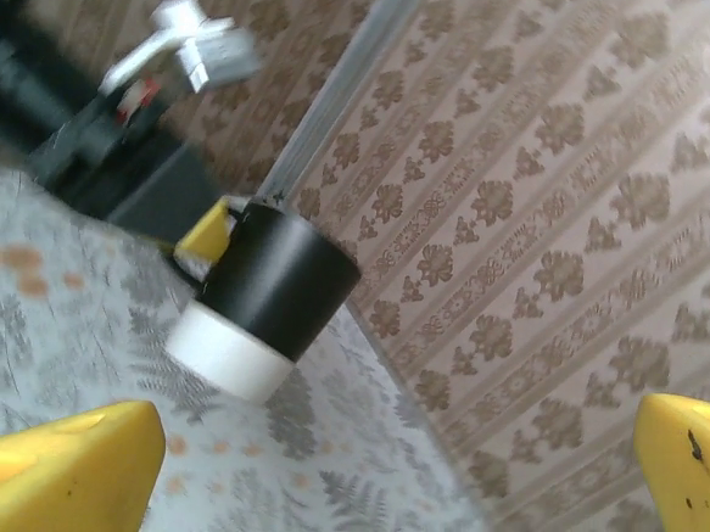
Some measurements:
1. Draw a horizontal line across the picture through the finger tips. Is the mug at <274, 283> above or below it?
above
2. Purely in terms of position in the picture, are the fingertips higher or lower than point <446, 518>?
higher
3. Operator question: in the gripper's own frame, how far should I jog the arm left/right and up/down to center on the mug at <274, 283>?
6.6 centimetres left and 6.3 centimetres down
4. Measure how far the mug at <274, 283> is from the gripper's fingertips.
about 18.6 centimetres
